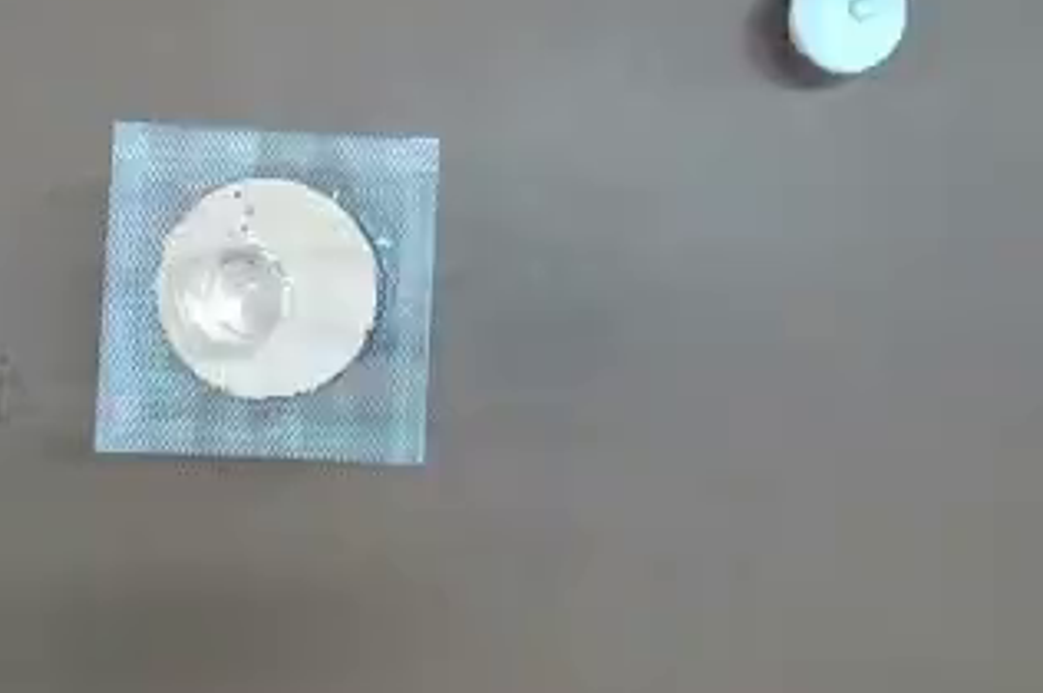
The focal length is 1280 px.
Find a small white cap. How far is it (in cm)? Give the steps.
Position in the image: (846, 14)
Opposite edges: (790, 14), (906, 14)
Size in the image = 906 - 790 = 116 px
Actual size ~ 5.1 cm
Distance = focal length * actual size / size in the image = 1280 * 5.1 / 116 = 56.3 cm
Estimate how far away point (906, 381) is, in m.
0.599
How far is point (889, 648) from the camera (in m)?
0.606
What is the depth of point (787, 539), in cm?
60.5
